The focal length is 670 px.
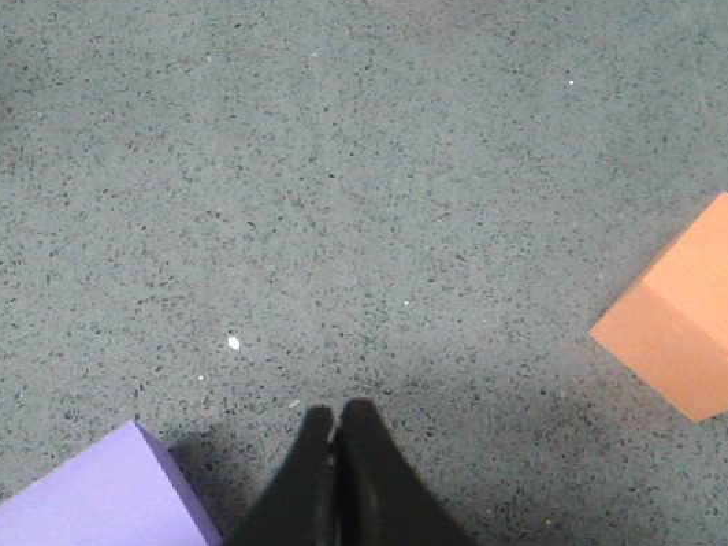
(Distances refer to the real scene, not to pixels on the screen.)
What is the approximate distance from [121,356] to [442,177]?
183mm

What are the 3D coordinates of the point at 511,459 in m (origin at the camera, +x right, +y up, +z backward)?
(0.064, -0.081, -0.297)

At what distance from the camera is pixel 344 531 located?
4.03 inches

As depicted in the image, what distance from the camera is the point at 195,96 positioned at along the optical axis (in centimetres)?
36.6

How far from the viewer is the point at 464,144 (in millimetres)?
364

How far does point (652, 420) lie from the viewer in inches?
12.14

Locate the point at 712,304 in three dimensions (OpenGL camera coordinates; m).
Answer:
(0.133, -0.012, -0.265)

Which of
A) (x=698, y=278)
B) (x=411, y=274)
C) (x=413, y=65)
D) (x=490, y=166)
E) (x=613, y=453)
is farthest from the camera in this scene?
(x=413, y=65)

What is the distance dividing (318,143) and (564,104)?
0.139 metres

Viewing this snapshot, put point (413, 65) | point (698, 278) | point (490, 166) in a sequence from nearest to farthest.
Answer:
point (698, 278), point (490, 166), point (413, 65)

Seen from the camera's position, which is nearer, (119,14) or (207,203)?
(207,203)

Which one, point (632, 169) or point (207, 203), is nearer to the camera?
point (207, 203)

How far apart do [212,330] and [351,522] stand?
22.7 centimetres

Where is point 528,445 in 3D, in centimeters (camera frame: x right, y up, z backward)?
(7.2, -7.6, -30.0)

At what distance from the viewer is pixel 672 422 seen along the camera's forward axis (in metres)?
0.309

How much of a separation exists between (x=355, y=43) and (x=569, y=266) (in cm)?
17.5

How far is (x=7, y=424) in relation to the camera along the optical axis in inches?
11.35

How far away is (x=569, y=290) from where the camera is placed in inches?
13.08

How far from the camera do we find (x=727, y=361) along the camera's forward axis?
26.2 cm

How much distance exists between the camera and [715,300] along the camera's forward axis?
266mm

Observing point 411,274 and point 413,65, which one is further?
point 413,65

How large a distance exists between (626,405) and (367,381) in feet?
0.383

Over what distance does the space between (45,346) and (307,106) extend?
0.181 m
